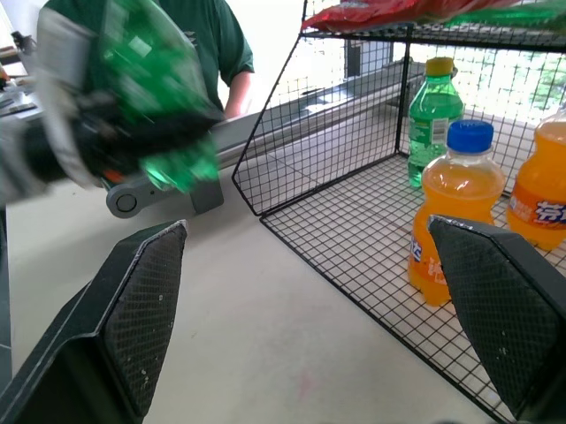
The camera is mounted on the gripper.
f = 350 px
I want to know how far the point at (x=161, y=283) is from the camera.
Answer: 79 mm
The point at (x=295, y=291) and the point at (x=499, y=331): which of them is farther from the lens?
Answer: the point at (x=295, y=291)
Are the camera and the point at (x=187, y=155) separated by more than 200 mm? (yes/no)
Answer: yes
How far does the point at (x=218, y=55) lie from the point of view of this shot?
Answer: 994 mm
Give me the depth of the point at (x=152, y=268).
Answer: 75 mm
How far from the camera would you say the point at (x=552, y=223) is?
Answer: 312 mm
